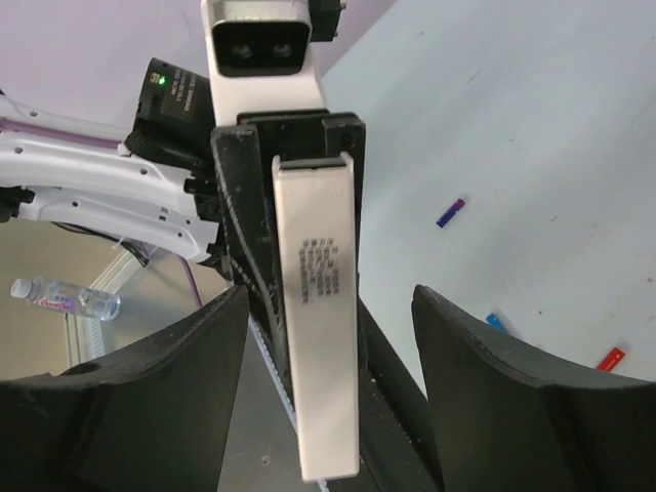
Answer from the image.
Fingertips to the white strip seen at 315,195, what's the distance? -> 3.7 cm
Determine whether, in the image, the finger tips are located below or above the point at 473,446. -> above
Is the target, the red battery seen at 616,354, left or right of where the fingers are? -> right
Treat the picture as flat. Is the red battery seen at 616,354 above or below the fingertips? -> below
